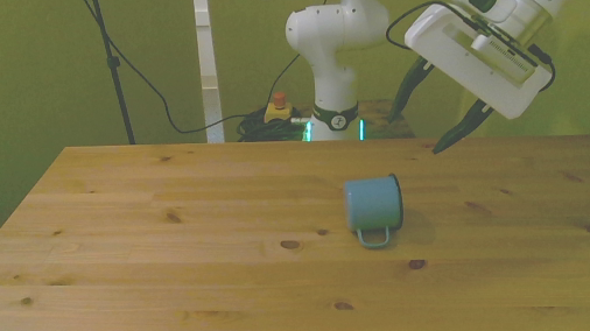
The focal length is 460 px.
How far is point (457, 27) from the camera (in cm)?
60.2
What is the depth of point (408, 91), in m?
0.65
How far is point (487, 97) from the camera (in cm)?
63.5
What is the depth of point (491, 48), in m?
0.61
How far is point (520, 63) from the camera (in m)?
0.61
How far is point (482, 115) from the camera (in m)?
0.65
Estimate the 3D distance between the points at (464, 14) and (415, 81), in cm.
10.2
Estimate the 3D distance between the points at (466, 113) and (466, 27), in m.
0.12
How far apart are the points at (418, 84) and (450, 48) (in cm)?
6.1
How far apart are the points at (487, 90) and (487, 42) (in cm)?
6.5
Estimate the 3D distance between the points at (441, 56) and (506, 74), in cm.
9.4
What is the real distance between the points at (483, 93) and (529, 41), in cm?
8.4
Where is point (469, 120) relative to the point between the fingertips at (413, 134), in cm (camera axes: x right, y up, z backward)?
7.2, 1.8, 2.6
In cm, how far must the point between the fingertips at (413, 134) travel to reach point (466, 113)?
7.9
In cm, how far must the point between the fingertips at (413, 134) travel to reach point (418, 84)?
7.9
